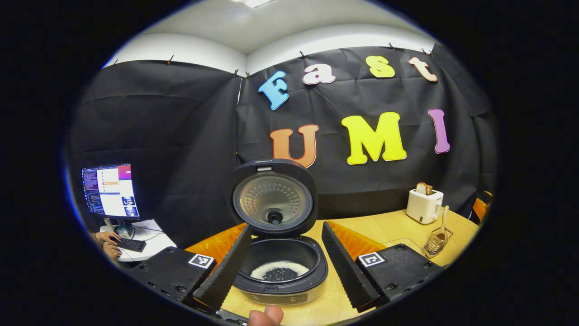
<question>how far the surface at [386, 113] from the wooden counter at pixel [389, 229]
Give it in mm. A rough figure will do.</question>
<answer>About 625 millimetres</answer>
<question>Compute the depth of the surface at [192, 186] in camera coordinates. Give it in mm. A rough figure will do.</question>
<answer>About 722 millimetres</answer>
<question>What's the z-distance of the surface at [331, 74] from the camera, in mm? A rough figure will do.</question>
<answer>About 697 millimetres</answer>
<question>Determine the distance from the surface at [328, 113] to the rice cooker at pixel [280, 267]. Give it in mm. A rough figure will do.</question>
<answer>About 815 millimetres</answer>
